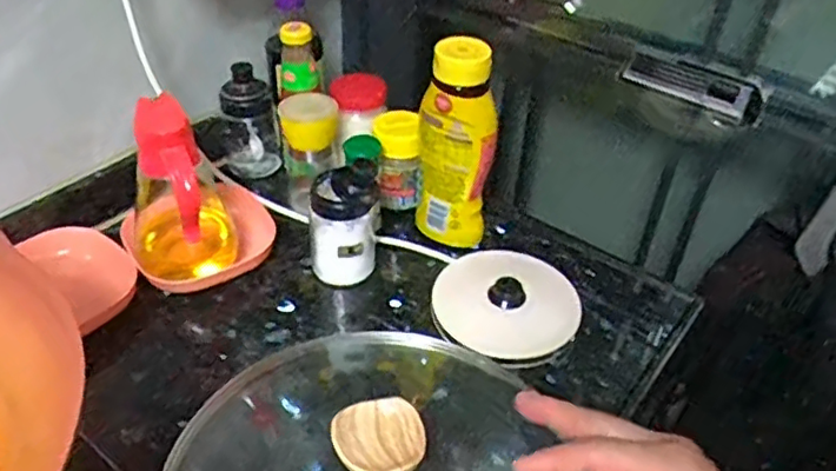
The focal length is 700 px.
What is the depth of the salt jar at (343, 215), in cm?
67.9
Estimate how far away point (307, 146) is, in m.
0.736
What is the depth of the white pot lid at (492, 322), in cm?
68.0
